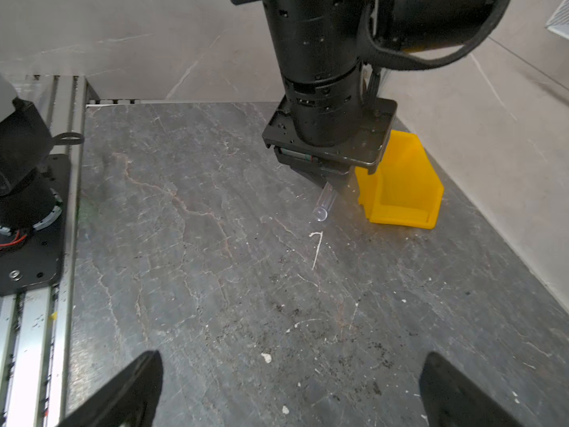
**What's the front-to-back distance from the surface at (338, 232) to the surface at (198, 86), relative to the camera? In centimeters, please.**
16.4 cm.

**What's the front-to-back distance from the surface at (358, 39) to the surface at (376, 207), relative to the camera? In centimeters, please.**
28.6 cm.

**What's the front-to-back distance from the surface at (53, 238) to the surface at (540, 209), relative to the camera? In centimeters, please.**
12.9 cm.

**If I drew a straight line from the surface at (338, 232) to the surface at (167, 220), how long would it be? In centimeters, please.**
25.9 cm.

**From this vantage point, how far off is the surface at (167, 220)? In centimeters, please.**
38.9 cm.

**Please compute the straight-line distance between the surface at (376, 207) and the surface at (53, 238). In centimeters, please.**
44.1 cm.

